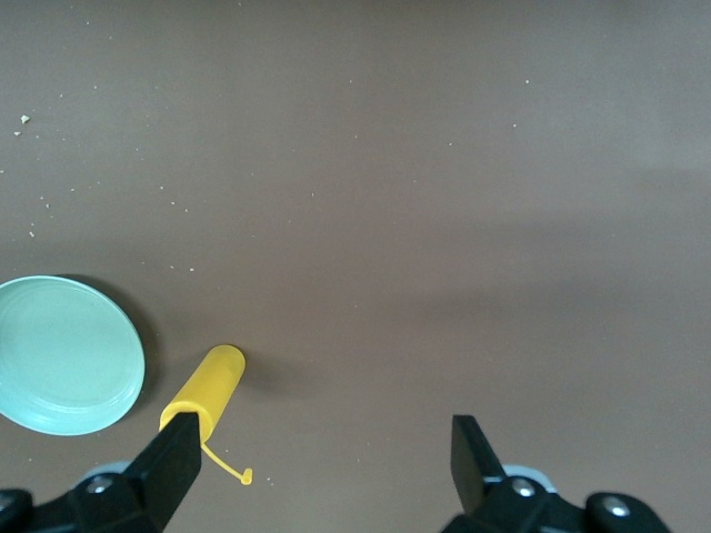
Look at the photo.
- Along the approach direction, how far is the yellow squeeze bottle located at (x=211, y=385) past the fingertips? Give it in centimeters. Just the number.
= 25.4
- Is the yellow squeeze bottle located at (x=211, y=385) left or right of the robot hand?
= left
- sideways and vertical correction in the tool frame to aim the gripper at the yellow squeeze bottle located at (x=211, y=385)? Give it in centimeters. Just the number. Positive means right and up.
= [-13.2, -8.7]
